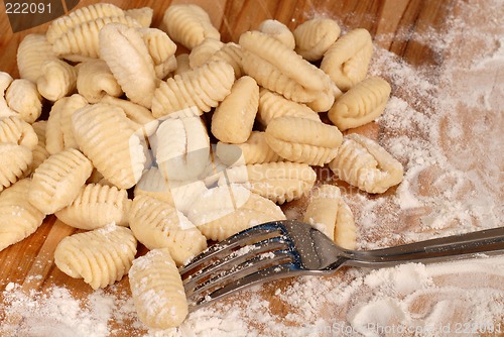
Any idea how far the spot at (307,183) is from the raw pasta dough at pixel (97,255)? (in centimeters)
around 9.3 centimetres

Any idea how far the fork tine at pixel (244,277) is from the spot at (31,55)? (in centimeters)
around 15.4 centimetres

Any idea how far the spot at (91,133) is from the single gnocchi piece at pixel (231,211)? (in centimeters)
around 6.4 centimetres

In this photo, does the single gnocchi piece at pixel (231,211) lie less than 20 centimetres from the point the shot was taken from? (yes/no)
no

